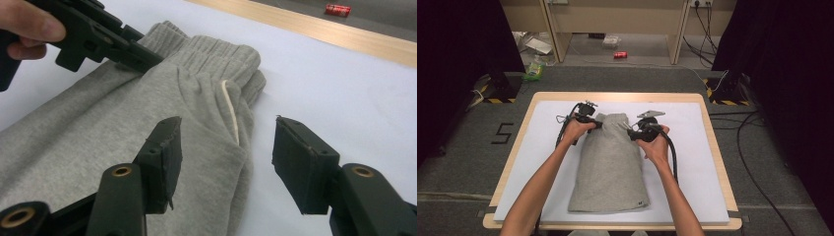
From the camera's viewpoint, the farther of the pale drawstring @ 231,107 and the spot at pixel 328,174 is the pale drawstring @ 231,107.
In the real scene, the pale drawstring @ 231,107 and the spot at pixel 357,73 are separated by 164 mm, point to point.
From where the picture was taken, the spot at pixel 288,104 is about 211 mm away.
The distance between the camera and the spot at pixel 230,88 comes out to 166 mm.
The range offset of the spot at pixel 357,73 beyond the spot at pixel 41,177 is 64 mm.
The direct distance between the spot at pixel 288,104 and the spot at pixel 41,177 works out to 223 mm.
